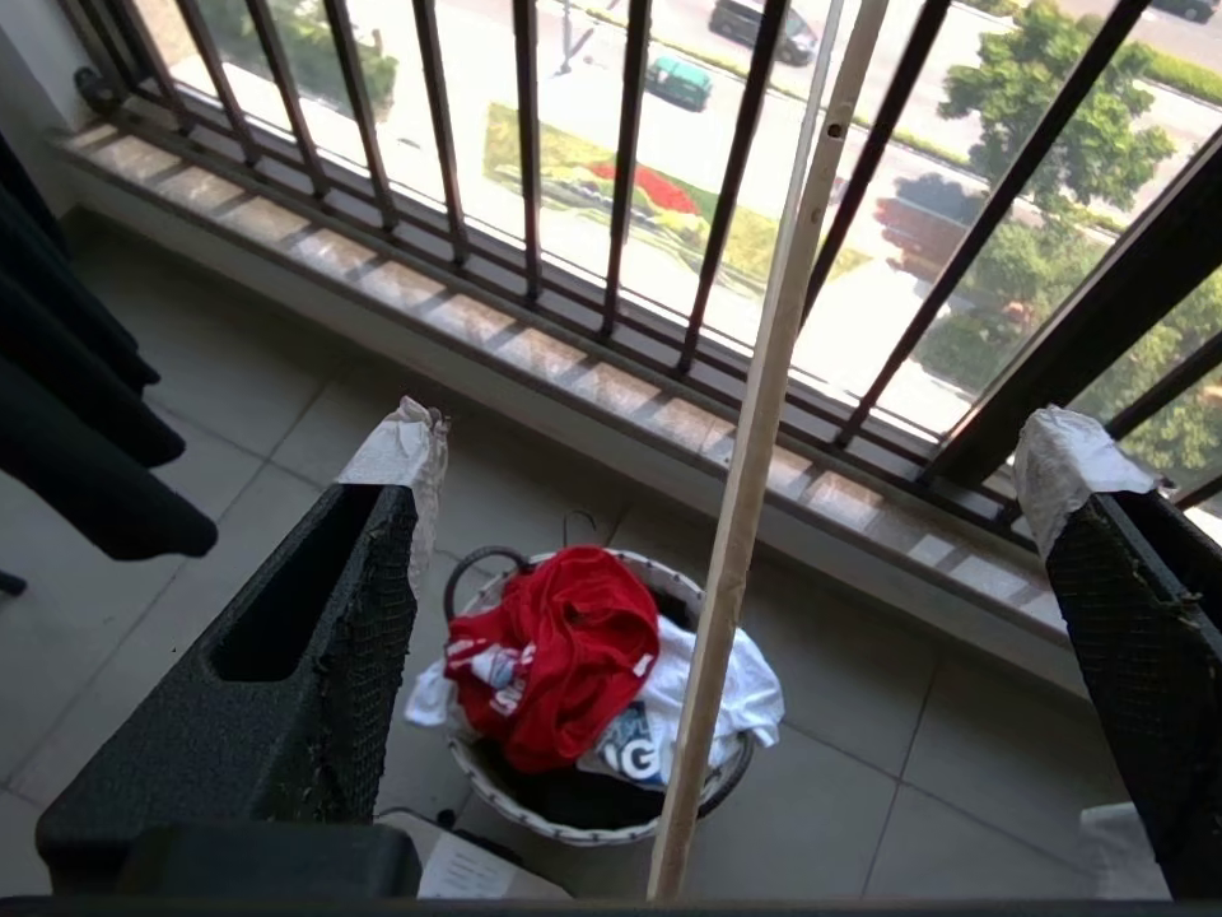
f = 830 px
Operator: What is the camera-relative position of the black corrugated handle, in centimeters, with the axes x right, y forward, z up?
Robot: (-21.6, 100.6, -11.0)
